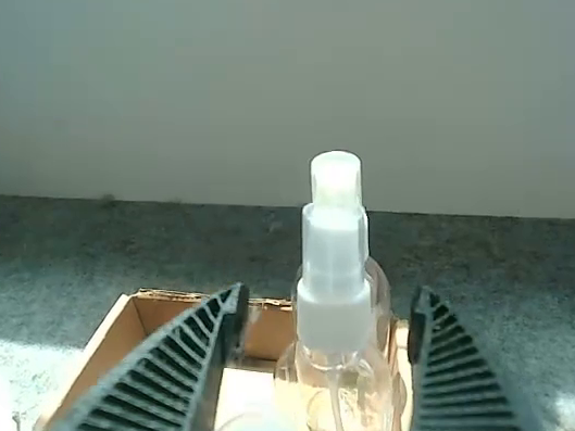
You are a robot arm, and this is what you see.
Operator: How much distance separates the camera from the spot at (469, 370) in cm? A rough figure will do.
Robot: Roughly 9 centimeters.
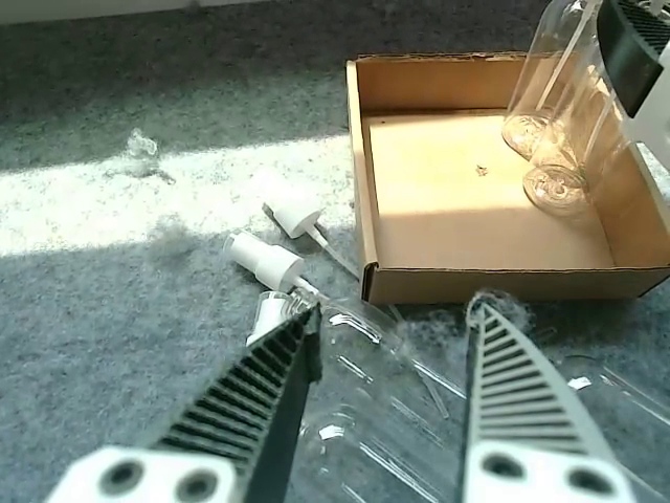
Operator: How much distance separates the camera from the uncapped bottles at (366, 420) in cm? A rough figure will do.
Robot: Roughly 22 centimeters.
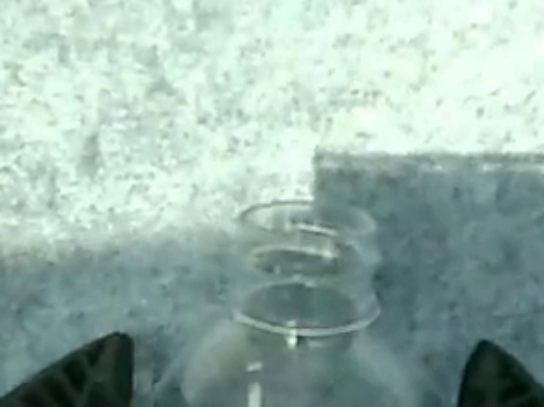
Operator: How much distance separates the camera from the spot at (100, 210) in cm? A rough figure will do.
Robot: Roughly 13 centimeters.
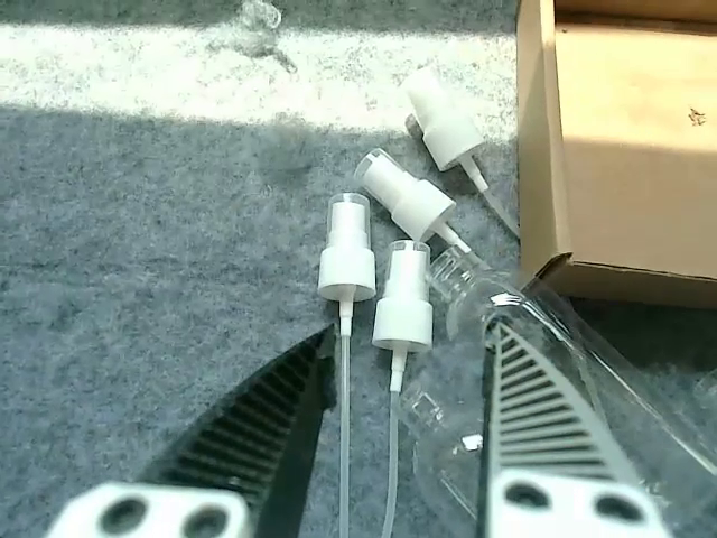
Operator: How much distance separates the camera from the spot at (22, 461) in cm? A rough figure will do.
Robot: Roughly 19 centimeters.
